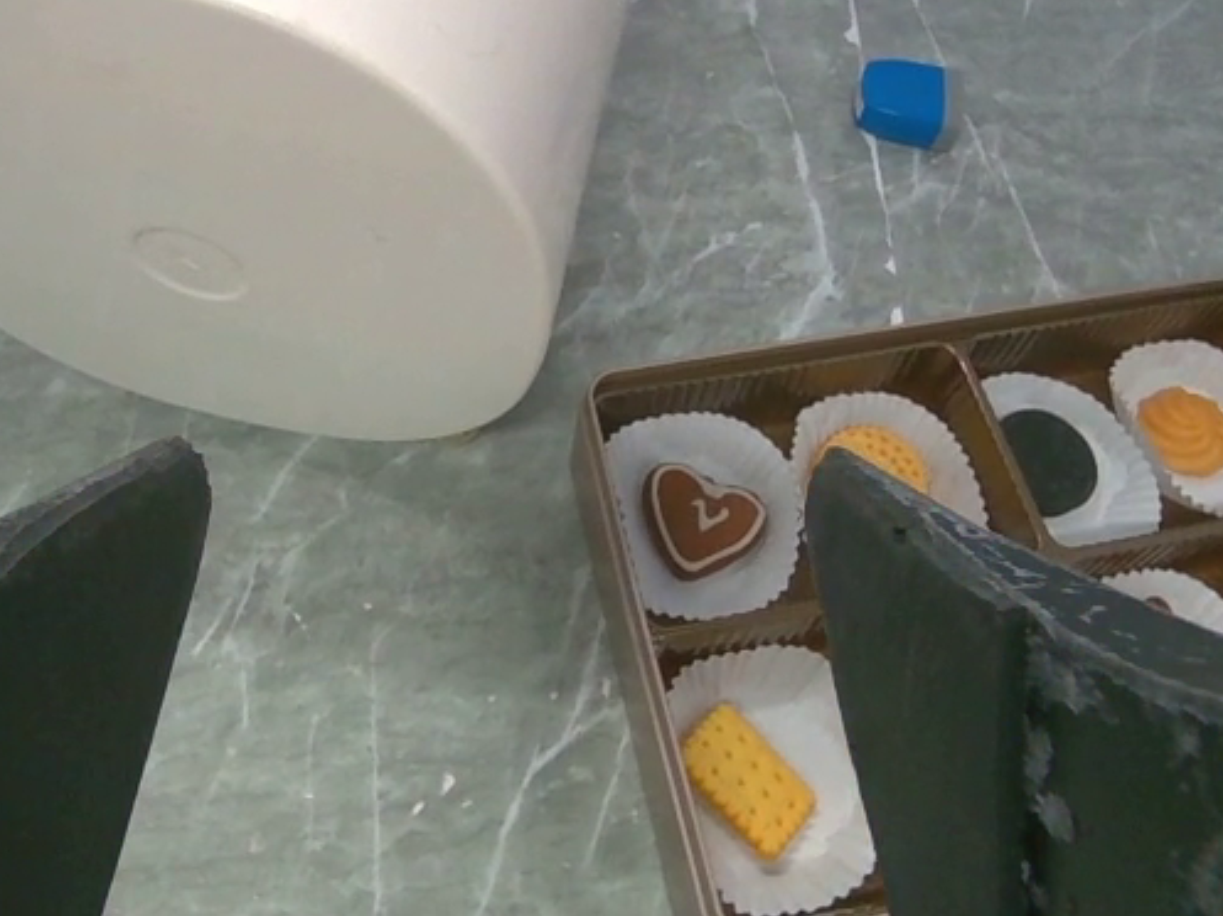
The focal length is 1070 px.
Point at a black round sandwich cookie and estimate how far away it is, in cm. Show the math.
Pixel: (1051, 451)
Opposite edges: (1031, 408), (1078, 506)
Apparent size = √((1078 - 1031)² + (506 - 408)²) = 109 px
Actual size ≈ 4.4 cm
Depth = focal length · actual size / apparent size = 1070 · 4.4 / 109 = 43.2 cm
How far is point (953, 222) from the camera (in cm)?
52.8
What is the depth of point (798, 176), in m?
0.536
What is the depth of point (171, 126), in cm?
27.2
